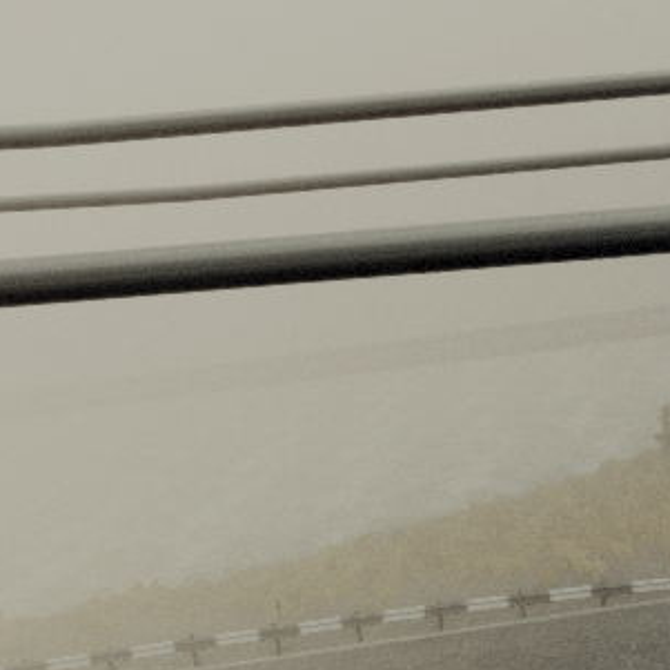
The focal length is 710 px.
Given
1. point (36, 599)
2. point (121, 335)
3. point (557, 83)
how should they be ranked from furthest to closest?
1. point (121, 335)
2. point (36, 599)
3. point (557, 83)

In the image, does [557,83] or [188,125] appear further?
[188,125]

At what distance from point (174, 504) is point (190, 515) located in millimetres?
1860

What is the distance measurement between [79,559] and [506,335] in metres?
28.5

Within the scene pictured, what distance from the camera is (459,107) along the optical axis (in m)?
2.29

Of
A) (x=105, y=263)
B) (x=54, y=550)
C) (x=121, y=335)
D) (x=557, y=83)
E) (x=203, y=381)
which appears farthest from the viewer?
(x=121, y=335)

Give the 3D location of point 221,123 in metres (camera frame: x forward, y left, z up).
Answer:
(2.44, 0.35, 0.70)

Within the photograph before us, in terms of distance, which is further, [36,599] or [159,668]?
[36,599]

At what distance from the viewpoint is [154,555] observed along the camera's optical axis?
1062 inches

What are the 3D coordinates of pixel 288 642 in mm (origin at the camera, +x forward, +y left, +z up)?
(18821, 986, -7755)

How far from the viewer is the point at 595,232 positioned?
3.53ft

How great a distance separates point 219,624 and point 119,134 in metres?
20.0

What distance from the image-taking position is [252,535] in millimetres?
26710

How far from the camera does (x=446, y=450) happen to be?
30.8 m

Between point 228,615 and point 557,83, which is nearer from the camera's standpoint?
point 557,83

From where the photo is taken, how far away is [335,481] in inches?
1186
